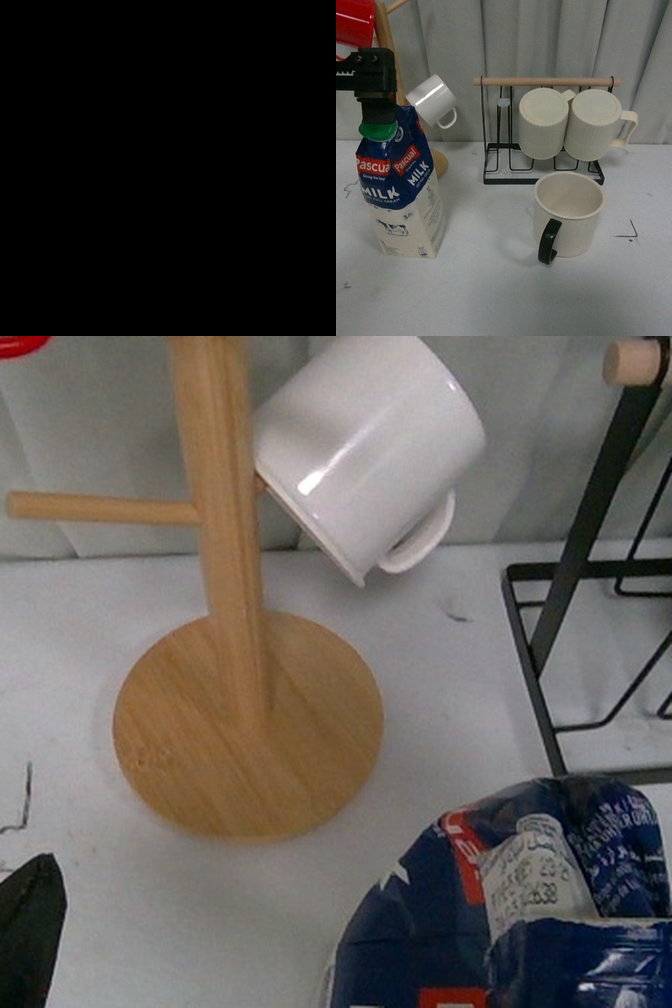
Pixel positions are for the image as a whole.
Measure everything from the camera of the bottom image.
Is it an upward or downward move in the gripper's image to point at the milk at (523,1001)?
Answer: Needs to go down.
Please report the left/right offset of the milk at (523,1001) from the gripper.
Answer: 0.023 m to the right or so.
